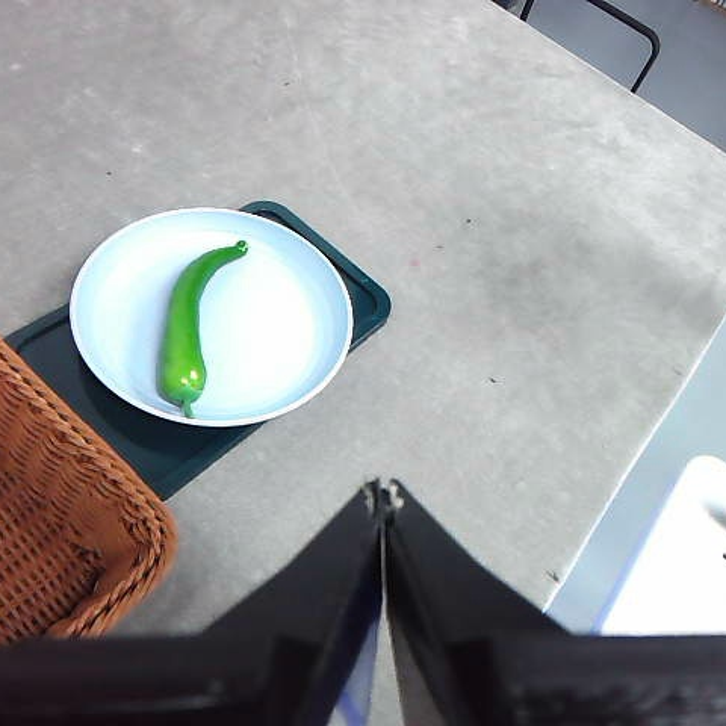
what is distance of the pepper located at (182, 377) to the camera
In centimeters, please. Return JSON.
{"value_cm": 47.8}
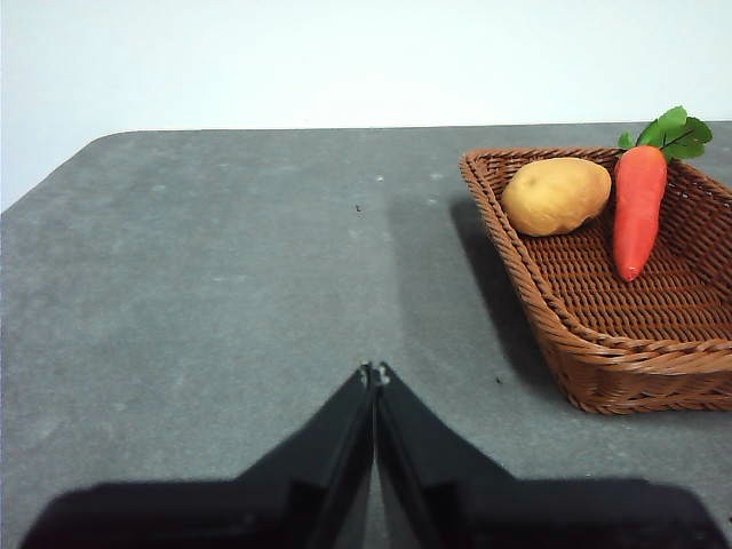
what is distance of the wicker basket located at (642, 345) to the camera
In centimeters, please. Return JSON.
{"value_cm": 23.2}
